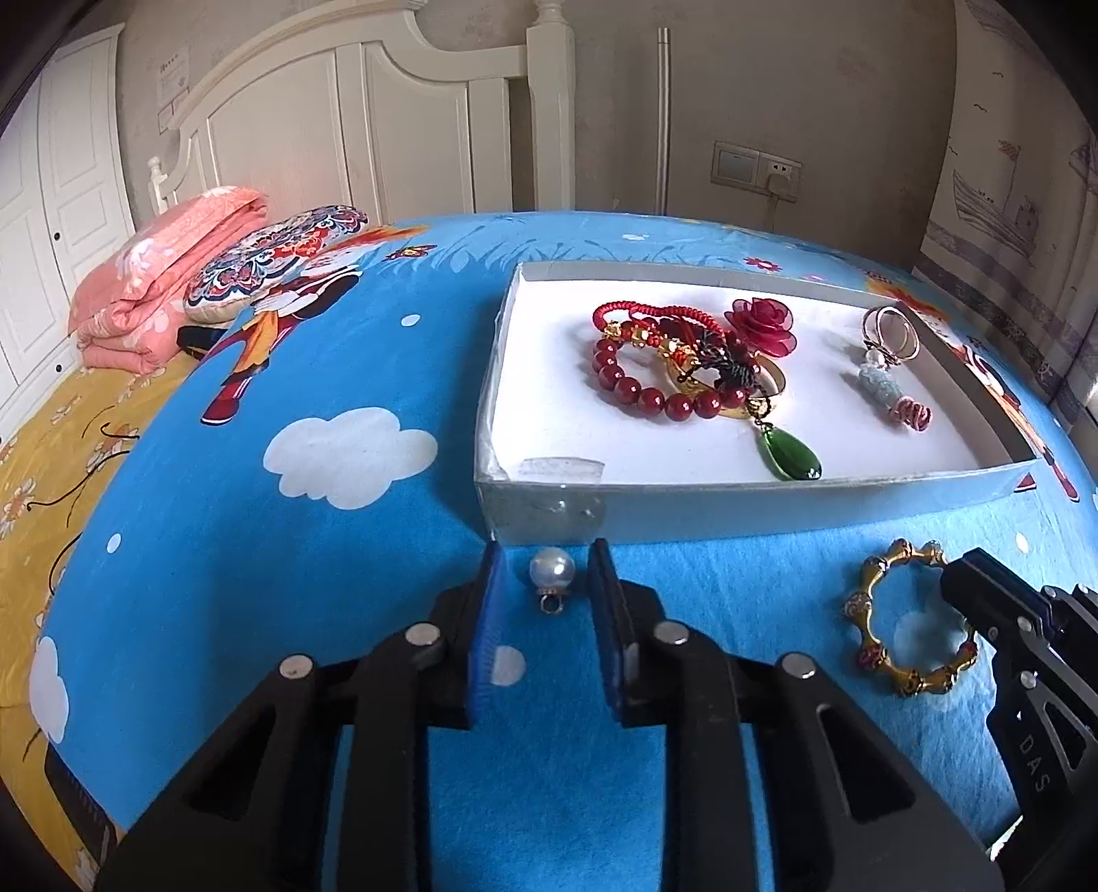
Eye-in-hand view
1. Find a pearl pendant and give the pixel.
[551, 571]
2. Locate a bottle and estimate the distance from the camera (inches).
This photo doesn't show any bottle.
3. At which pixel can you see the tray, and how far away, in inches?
[687, 512], 4.8in
